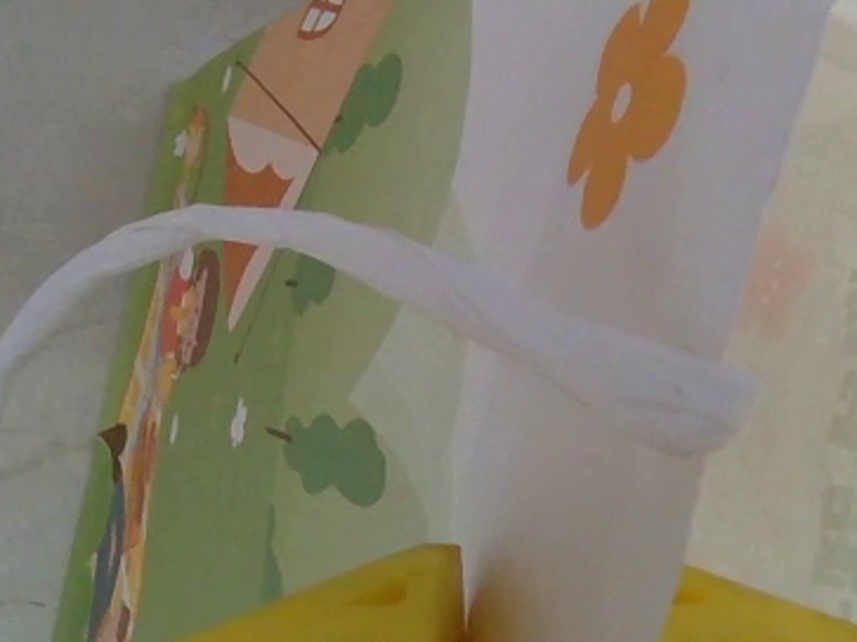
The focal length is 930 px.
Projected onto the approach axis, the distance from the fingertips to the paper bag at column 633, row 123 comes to 1.3 centimetres.
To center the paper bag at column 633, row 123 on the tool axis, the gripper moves 1.0 centimetres to the right and 4.5 centimetres up.
